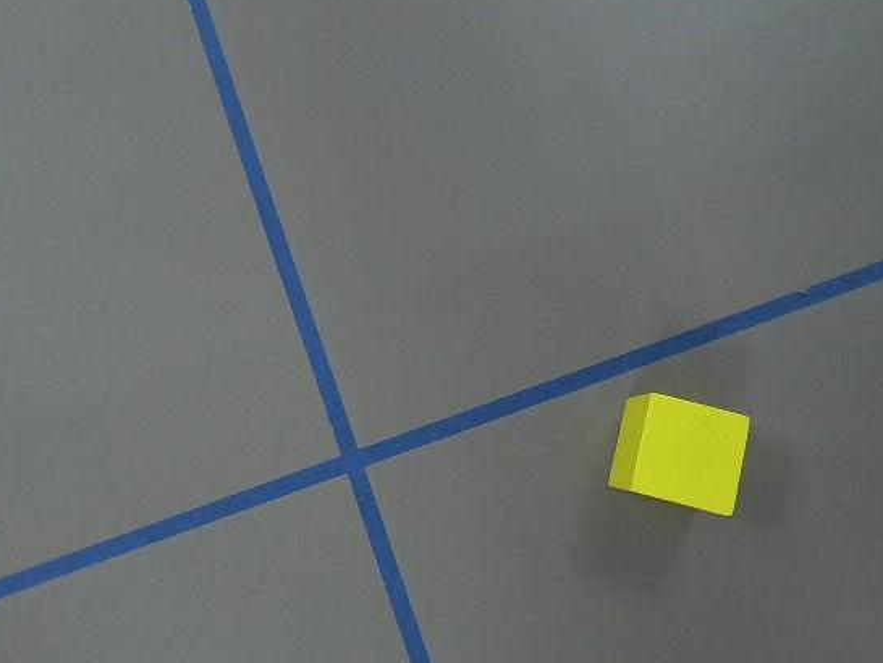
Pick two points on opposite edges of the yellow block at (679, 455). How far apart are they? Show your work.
Actual span ≈ 4.8 cm
Endpoints: (668, 501), (692, 403)
Apparent span = √((692 − 668)² + (501 − 403)²) = 101 px
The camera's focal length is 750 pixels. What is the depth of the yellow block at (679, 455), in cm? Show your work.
Depth = focal length × actual span ÷ apparent span = 750 × 4.8 ÷ 101 = 35.6 cm
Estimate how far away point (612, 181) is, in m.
0.430
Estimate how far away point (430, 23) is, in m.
0.444
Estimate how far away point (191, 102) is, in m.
0.441
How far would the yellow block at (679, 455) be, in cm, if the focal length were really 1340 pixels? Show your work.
Depth = focal length × actual span ÷ apparent span = 1340 × 4.8 ÷ 101 = 63.7 cm
